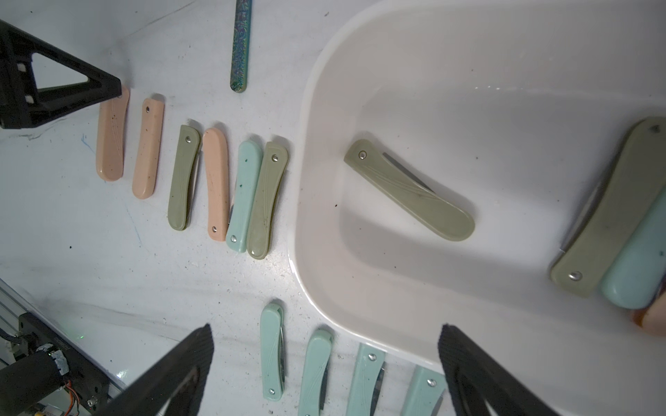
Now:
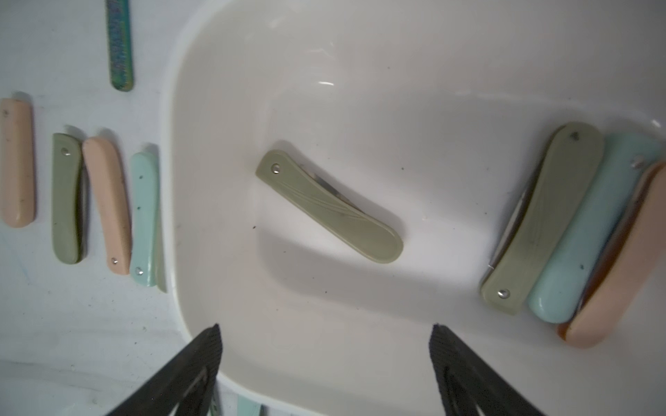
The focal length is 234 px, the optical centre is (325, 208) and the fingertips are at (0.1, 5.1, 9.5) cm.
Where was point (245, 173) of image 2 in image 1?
[335, 158]
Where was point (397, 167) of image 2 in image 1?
[472, 156]
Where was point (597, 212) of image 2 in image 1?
out of view
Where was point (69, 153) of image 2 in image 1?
[190, 141]
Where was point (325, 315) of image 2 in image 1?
[395, 286]
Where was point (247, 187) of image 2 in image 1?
[335, 169]
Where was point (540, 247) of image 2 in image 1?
[616, 232]
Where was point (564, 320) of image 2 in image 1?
[640, 306]
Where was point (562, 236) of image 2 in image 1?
[640, 223]
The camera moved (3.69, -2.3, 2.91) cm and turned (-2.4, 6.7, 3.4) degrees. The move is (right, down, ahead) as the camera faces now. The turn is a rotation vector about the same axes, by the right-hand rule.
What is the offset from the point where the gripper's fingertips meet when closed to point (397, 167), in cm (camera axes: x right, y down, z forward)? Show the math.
Match in image 1: (472, 156)
Lens distortion: small
With the camera's turn undone = (472, 156) rotated by (2.4, -6.7, -3.4) degrees = (434, 142)
Disparity in x = 434 - 397 = 37 px
Pixels from centre = 434 - 325 = 109 px
Depth = (focal length · move right - pixels from centre · move ahead) / disparity = (234 · 3.69 - 109 · 2.91) / 37 = (863.46 - 317.19) / 37 = 546.27 / 37 = 14.8 cm
Right of the camera ≈ 4.6 cm
Down from the camera ≈ -2.4 cm
From the fingertips = (right, down, depth) - fingertips = (4.6, -2.4, 14.8) - (0.1, 5.1, 9.5) = (4.5, -7.5, 5.3) cm
Is that point where the fingertips would close? no
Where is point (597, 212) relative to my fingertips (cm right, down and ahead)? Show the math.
Match in image 1: out of view, so can't triangulate
Depth ≈ 12.0 cm
Right of the camera = (x - centre x) · depth / focal length = (597 - 325) · 12.0 / 234 = 13.9 cm
Down from the camera = (y - centre y) · depth / focal length = (212 - 208) · 12.0 / 234 = 0.2 cm
From the fingertips = (right, down, depth) - fingertips = (13.9, 0.2, 12.0) - (0.1, 5.1, 9.5) = (13.8, -4.9, 2.5) cm
Is that point where the fingertips would close? no
